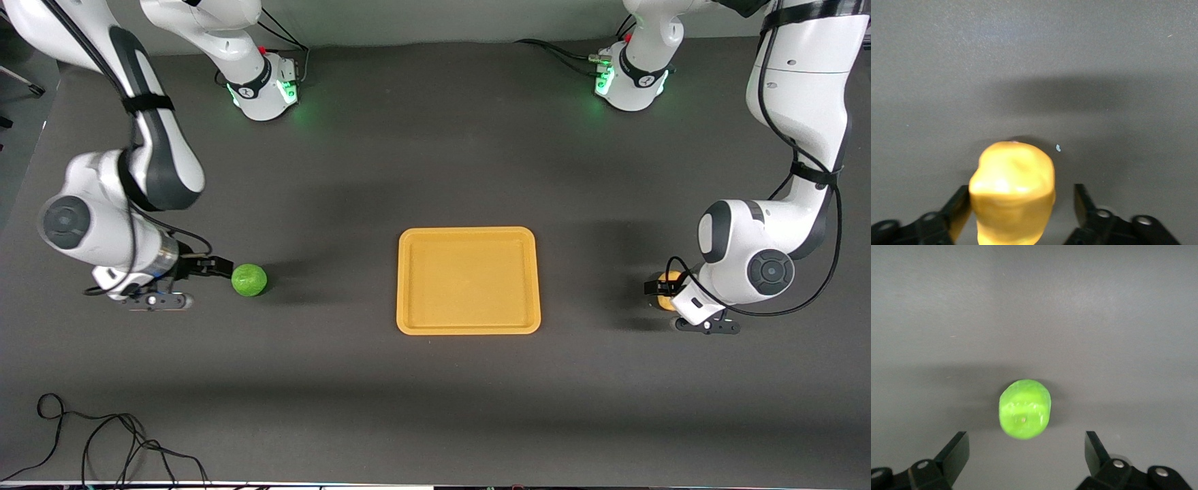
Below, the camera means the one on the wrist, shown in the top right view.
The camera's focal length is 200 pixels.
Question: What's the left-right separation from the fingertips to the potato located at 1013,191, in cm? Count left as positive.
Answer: 0.4

